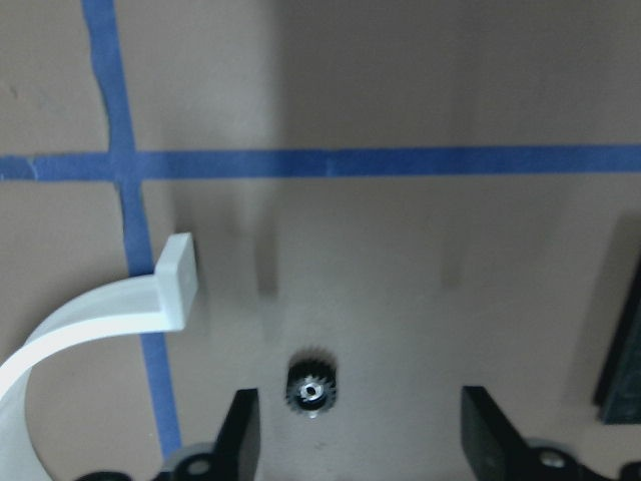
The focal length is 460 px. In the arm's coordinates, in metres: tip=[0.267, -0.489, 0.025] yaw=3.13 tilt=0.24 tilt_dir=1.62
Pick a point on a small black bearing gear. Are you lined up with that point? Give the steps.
Small black bearing gear: pixel (310, 393)
Where the gripper would land: (352, 351)
Error right in the image ~ -0.017 m
Error up in the image ~ -0.016 m
Image right, in the arm's axes = (cos(yaw), sin(yaw)) = (cos(3.13), sin(3.13)) = (-1.000, 0.012)
Image up, in the arm's axes = (-sin(yaw), cos(yaw)) = (-0.012, -1.000)
Move = error right * image right + error up * image up = -0.017 * (-1.000, 0.012) + (-0.016) * (-0.012, -1.000) = (0.017, 0.016) m
Goal = tip + move = (0.267, -0.489) + (0.017, 0.016) = (0.284, -0.473) m
Length of the move = sqrt(0.017**2 + 0.016**2) = 0.023 m
Lined up (within 0.02 m)? 0.023 >= 0.02, so no
